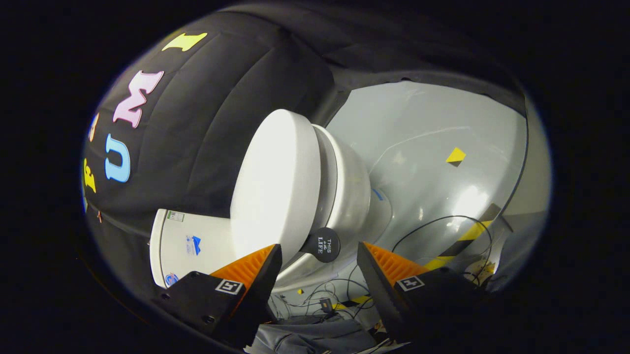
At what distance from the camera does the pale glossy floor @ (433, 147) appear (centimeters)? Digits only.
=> 41.2
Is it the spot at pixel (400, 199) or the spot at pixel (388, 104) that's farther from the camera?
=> spot at pixel (388, 104)
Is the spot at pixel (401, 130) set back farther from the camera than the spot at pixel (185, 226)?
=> yes
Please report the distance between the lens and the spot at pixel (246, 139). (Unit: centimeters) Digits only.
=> 74.3
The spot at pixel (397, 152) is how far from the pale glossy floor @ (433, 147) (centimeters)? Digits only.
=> 13.3
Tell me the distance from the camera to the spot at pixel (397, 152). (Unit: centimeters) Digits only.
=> 51.0
